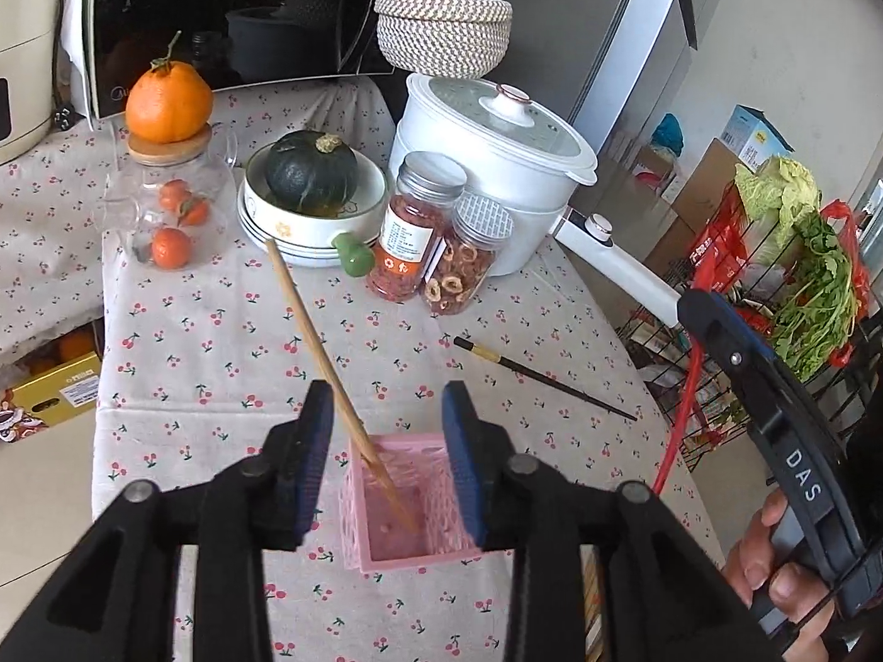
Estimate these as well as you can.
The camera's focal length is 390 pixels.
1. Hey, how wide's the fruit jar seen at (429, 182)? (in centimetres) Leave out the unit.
5.4
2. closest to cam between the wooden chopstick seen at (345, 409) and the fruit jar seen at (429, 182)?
wooden chopstick
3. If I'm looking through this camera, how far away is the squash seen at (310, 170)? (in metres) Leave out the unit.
0.352
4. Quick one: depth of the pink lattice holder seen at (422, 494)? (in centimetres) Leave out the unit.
25.8
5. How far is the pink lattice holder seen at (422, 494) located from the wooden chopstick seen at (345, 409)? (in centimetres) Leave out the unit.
13.0
